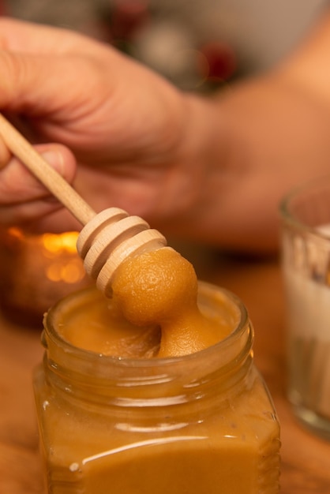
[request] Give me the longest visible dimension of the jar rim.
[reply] 6.3 centimeters
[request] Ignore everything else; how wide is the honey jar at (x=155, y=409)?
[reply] 7.4 centimeters
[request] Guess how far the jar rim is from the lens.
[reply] 28.8 centimeters
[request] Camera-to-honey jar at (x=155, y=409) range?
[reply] 29.3 centimeters
